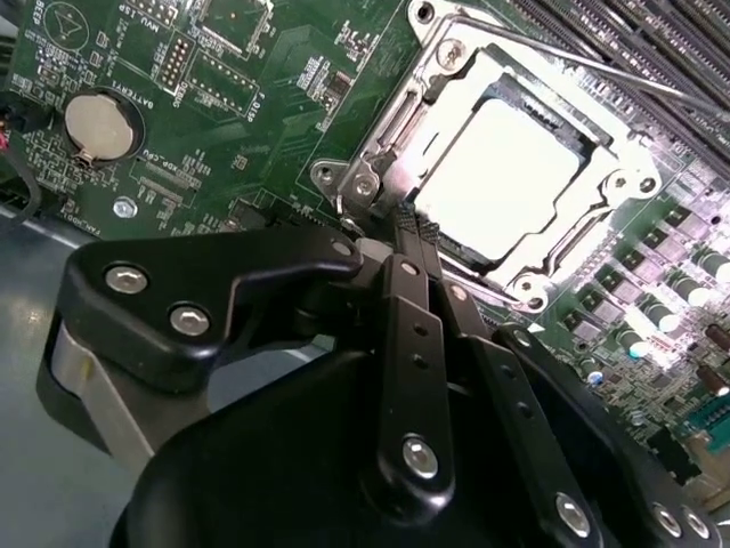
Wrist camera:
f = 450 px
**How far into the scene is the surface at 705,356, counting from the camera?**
18.8 centimetres

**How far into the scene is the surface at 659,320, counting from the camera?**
16.9 centimetres

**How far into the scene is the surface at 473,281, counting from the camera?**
16.6 centimetres

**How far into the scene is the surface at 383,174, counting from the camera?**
14.5 centimetres

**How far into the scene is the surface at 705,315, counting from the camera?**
17.9 centimetres

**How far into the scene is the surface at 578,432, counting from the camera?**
9.4 centimetres

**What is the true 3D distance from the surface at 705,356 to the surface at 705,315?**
2.2 centimetres

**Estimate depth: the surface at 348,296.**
11.0 centimetres

